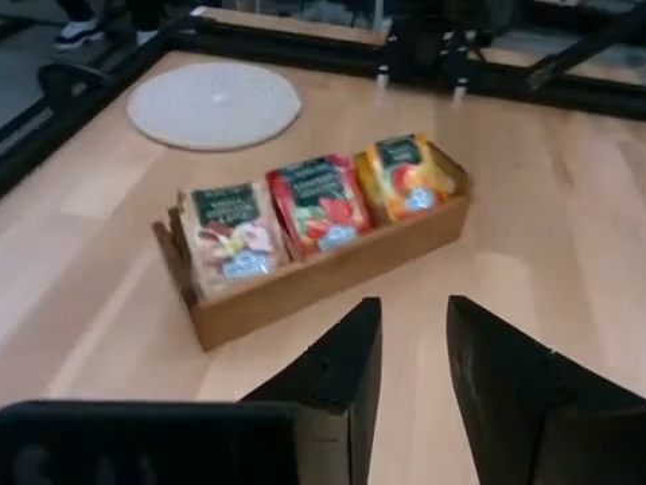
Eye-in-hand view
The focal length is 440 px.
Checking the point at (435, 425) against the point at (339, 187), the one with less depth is the point at (435, 425).
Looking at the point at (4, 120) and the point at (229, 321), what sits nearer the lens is the point at (229, 321).
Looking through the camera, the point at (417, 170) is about 364mm away.
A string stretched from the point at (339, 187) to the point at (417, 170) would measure 72mm.
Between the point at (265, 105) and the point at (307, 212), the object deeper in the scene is the point at (265, 105).
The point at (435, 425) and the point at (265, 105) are 411mm apart.
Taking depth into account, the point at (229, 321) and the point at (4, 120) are 2256mm apart.
